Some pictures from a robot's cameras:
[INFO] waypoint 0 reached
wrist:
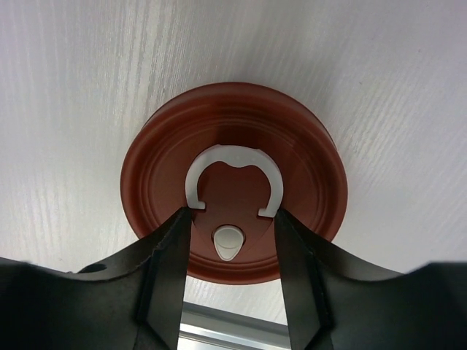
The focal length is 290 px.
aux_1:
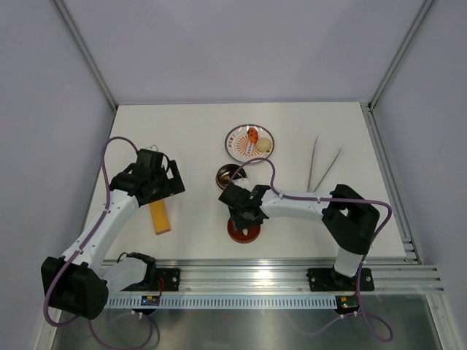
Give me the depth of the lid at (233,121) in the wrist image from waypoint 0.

approximately 12.5 centimeters

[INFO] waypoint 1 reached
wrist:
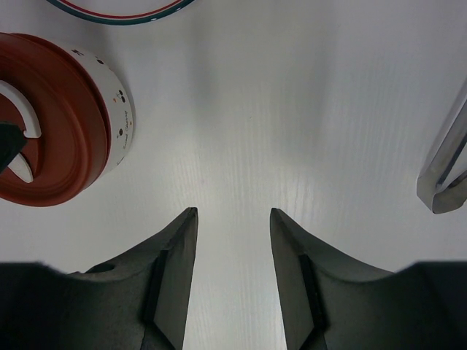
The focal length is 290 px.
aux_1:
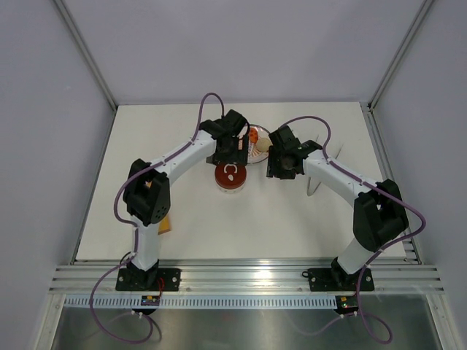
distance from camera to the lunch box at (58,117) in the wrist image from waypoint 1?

approximately 17.3 centimeters

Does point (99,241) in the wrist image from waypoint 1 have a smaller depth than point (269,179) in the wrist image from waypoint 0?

no

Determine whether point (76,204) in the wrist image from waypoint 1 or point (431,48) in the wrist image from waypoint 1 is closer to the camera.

point (431,48) in the wrist image from waypoint 1

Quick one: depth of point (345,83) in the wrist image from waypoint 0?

approximately 12.8 centimeters

